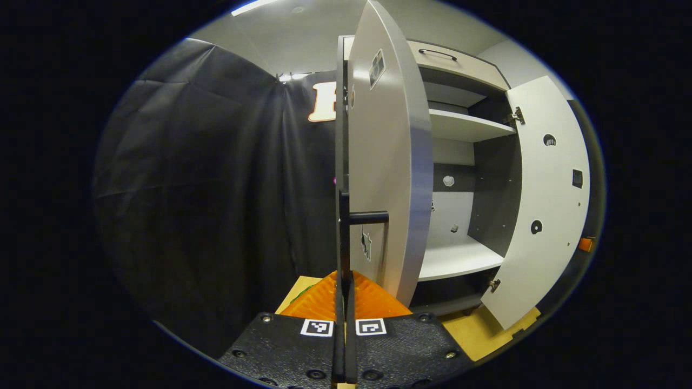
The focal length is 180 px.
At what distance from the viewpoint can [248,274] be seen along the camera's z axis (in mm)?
722

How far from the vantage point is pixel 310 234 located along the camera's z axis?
824 mm

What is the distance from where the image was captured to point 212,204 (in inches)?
22.29

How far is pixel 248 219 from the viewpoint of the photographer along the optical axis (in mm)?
756

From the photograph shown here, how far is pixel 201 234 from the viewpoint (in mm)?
497

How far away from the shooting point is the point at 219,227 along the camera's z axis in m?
0.600

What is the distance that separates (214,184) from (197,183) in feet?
0.337

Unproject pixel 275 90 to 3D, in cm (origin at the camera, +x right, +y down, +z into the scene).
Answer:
(-40.3, -69.8, 75.6)

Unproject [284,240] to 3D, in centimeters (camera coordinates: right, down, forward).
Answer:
(-32.9, 26.6, 86.8)

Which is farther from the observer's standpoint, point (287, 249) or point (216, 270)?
point (287, 249)

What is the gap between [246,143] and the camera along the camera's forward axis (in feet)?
2.417

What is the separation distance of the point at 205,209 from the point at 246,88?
73.4cm

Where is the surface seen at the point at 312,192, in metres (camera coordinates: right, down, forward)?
(-0.155, -0.025, 0.807)

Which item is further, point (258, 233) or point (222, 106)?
point (258, 233)

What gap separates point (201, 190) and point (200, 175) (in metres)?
0.068

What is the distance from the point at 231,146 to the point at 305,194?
0.453m

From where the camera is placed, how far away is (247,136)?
730 mm

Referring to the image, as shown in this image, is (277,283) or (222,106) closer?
(222,106)

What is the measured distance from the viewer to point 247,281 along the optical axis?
2.305 ft

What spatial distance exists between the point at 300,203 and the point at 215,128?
0.582 meters

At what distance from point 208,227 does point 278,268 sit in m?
0.486
